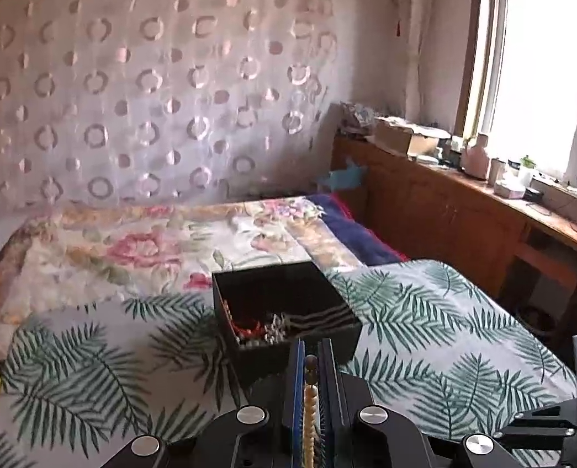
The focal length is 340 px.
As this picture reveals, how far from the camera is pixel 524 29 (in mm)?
1392

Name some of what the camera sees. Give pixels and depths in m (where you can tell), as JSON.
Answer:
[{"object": "floral quilt", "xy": [135, 242], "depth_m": 1.143}, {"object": "pearl necklace", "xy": [310, 434]}]

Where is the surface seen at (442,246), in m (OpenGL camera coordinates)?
(0.775, -0.052, -1.589)

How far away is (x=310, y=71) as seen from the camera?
2.073 metres

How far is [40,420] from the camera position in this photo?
220mm

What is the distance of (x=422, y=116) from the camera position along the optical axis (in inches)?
82.40

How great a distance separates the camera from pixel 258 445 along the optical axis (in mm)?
65

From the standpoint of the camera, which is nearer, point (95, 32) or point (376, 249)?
point (376, 249)

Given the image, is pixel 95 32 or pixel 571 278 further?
pixel 95 32

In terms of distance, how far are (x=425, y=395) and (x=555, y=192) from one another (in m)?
1.562

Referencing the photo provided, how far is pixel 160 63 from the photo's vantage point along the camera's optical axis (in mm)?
1713

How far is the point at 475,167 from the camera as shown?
1.588 m

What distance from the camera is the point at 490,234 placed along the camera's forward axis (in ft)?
4.310

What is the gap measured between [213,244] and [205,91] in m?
1.180

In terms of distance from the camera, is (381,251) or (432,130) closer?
(381,251)

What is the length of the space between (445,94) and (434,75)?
16.7 centimetres

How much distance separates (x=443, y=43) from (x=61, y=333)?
7.868ft

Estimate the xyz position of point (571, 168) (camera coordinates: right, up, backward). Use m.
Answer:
(1.452, 0.382, -1.283)
